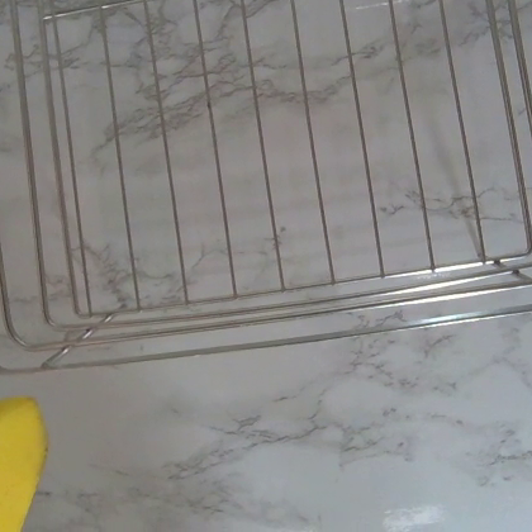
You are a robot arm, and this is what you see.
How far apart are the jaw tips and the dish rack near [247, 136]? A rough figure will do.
26 centimetres
